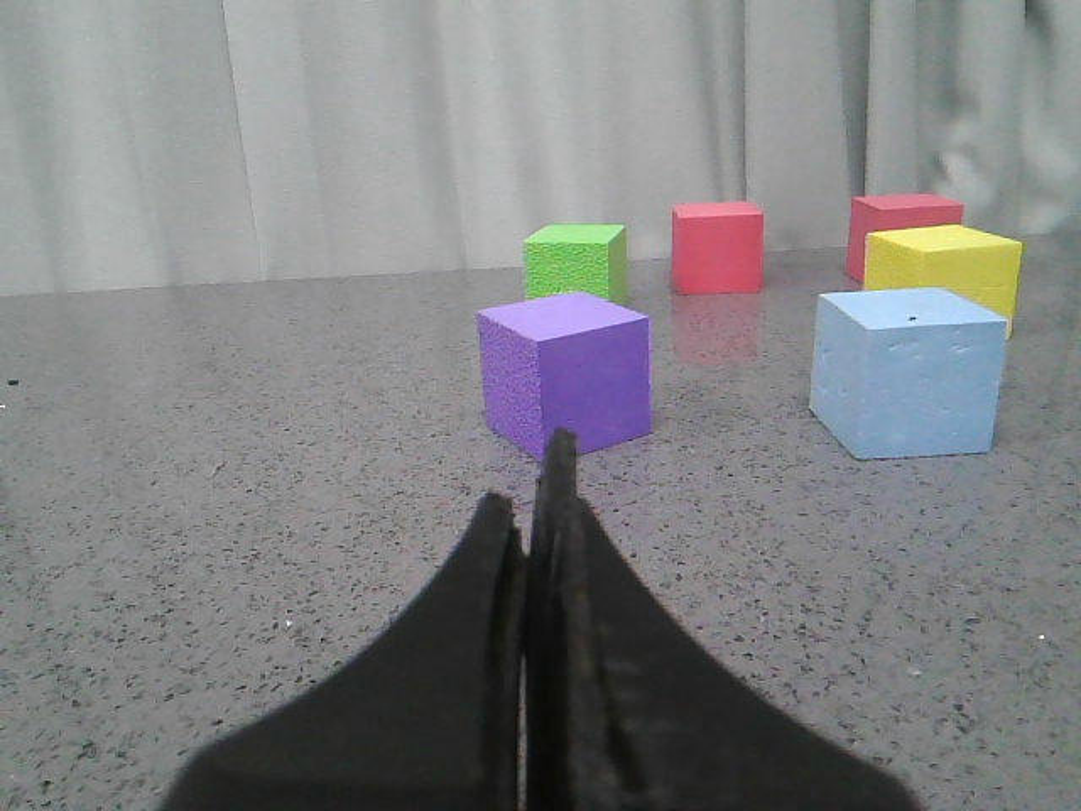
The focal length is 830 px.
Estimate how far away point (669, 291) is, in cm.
64.7
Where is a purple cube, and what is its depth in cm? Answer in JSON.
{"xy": [564, 359], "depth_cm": 36.1}
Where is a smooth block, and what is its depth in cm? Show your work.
Pixel: (715, 235)
Endpoints: (673, 247), (762, 247)
Size in pixels = 762 − 673 = 89 px
Physical size ≈ 6.6 cm
Depth = focal length × physical size / size in pixels = 830 × 6.6 / 89 = 61.6 cm
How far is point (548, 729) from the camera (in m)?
0.082
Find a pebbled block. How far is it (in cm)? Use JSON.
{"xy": [973, 262], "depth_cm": 47.9}
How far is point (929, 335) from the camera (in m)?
0.346
